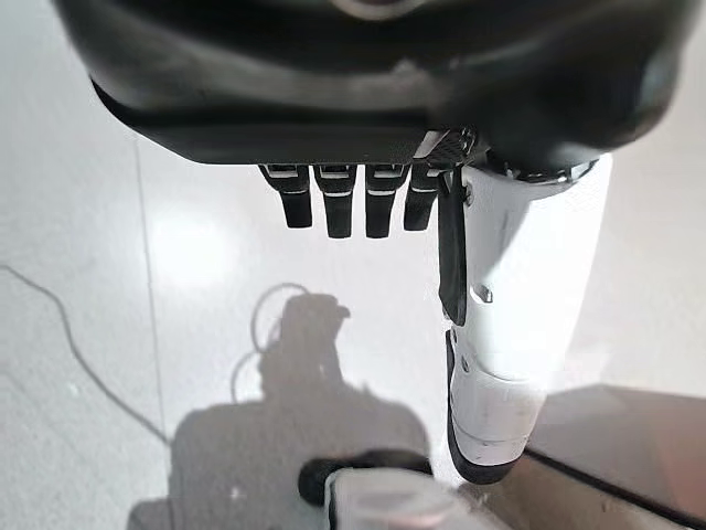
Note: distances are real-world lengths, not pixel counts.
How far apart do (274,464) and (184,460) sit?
113 mm

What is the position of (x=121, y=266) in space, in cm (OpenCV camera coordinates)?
(-35.8, 1.0, 53.4)

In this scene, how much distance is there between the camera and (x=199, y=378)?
1.629 ft

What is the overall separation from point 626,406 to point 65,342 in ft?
2.75

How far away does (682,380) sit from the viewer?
599 mm

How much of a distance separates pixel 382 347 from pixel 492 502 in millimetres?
256

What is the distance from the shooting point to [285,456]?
0.48 m

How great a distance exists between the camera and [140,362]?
0.49 metres

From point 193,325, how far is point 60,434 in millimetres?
200

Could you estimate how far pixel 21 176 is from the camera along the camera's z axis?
557 millimetres

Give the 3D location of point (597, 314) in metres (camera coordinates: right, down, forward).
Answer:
(0.404, 0.093, 0.619)

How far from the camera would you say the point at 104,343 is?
1.626 feet

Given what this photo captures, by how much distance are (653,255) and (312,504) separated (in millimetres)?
722

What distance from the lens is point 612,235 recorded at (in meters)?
0.68

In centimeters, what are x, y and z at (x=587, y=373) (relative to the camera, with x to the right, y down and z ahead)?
(36.3, 18.4, 58.1)

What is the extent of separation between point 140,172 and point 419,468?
2.051 feet

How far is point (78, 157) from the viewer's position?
0.58m

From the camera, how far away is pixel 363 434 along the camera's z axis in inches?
19.71
